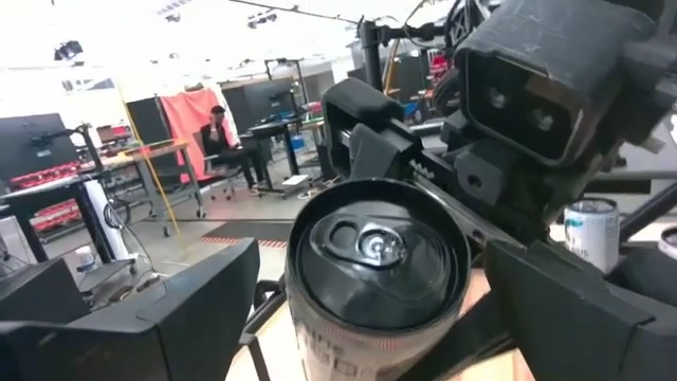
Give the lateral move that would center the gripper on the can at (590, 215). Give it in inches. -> 11.5 in right, more or less.
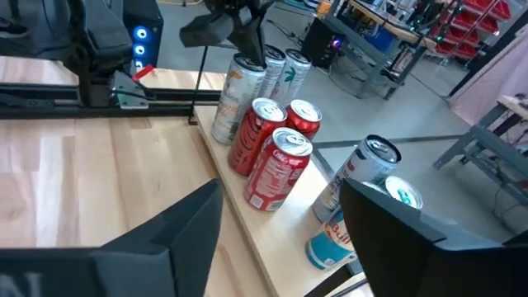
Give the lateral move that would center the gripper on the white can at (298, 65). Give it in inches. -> 2.1 in right, more or less.
